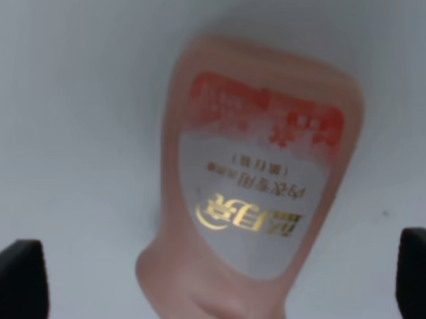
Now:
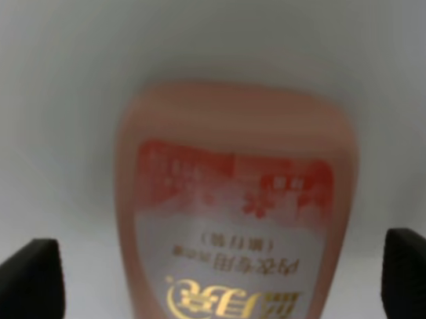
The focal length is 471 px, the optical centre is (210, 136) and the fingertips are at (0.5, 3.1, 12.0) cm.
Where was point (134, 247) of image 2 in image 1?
[175, 160]
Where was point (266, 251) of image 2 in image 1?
[281, 176]
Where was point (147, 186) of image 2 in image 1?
[196, 111]
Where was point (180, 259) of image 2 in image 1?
[212, 174]
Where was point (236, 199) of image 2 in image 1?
[265, 129]
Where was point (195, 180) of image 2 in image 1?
[236, 109]
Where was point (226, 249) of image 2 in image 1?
[250, 169]
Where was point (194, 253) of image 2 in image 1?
[224, 170]
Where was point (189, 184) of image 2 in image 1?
[231, 112]
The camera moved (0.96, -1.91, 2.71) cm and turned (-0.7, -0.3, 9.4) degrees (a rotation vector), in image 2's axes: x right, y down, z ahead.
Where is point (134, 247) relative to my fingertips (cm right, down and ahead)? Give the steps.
In image 1: (175, 160)
Lens distortion: small
With the camera's turn undone = (175, 160) rotated by (0.7, 0.3, -9.4) degrees = (181, 159)
Parallax in y = 159 - 247 = -88 px
Pixels from centre = 159 - 136 = 23 px
Depth = (focal length * move down - pixels from centre * move ahead) / parallax = (471 * (-1.91) - 23 * 2.71) / (-88) = (-899.61 - 62.33) / (-88) = -961.94 / (-88) = 10.9 cm
Right of the camera = (x - centre x) * depth / focal length = (134 - 210) * 10.9 / 471 = -1.8 cm
Down from the camera = (y - centre y) * depth / focal length = (247 - 136) * 10.9 / 471 = 2.6 cm
From the fingertips = (right, down, depth) - fingertips = (-1.8, 2.6, 10.9) - (0.5, 3.1, 12.0) = (-2.3, -0.5, -1.1) cm
Between the fingers? maybe
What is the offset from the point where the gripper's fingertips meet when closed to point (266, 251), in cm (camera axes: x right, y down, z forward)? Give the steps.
In image 1: (281, 176)
Lens distortion: small
With the camera's turn undone = (281, 176) rotated by (0.7, 0.3, -9.4) degrees = (289, 158)
Parallax in y = 158 - 251 = -93 px
Pixels from centre = 158 - 136 = 22 px
Depth = (focal length * move down - pixels from centre * move ahead) / parallax = (471 * (-1.91) - 22 * 2.71) / (-93) = (-899.61 - 59.62) / (-93) = -959.23 / (-93) = 10.3 cm
Right of the camera = (x - centre x) * depth / focal length = (266 - 210) * 10.3 / 471 = 1.2 cm
Down from the camera = (y - centre y) * depth / focal length = (251 - 136) * 10.3 / 471 = 2.5 cm
From the fingertips = (right, down, depth) - fingertips = (1.2, 2.5, 10.3) - (0.5, 3.1, 12.0) = (0.7, -0.6, -1.7) cm
Between the fingers? maybe
